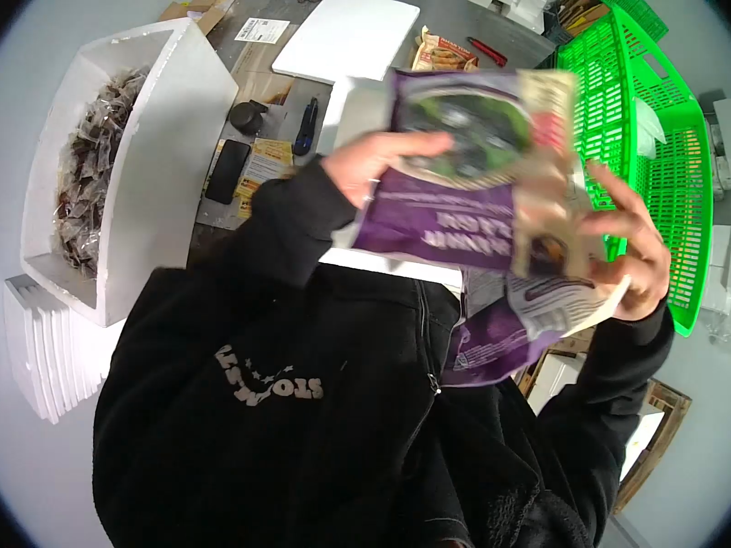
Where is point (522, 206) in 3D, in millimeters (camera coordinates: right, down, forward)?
(122, -52, 189)

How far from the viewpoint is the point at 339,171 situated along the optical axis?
0.761ft

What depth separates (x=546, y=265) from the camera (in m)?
0.175

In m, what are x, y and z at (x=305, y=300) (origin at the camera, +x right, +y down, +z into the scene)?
(-0.069, 0.031, 0.321)

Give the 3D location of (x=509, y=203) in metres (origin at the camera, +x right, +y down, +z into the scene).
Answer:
(0.113, -0.055, 0.195)

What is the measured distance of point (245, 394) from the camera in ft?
0.580

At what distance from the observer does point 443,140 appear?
21.0 cm

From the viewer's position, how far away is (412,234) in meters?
0.236

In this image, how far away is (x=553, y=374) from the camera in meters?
1.226

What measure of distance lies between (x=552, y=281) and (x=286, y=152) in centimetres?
62.4

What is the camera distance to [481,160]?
19.9 cm

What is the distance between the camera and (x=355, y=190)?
0.808 feet

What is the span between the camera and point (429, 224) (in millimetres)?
227

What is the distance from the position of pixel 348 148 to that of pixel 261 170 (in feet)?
1.562
